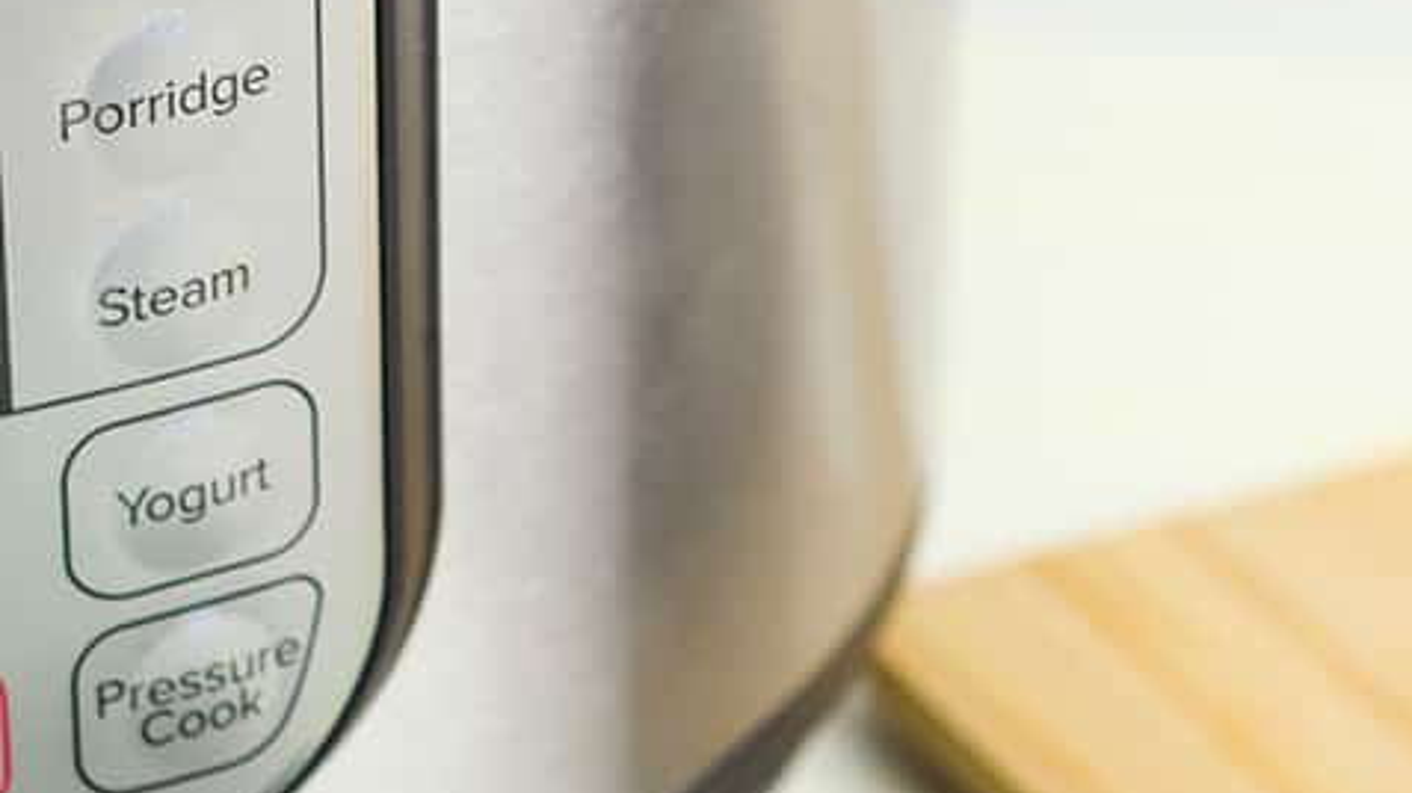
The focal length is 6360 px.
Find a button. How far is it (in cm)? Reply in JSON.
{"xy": [190, 489], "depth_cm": 52.1}
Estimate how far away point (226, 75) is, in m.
0.501
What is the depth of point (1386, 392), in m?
0.793
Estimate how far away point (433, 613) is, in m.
0.548
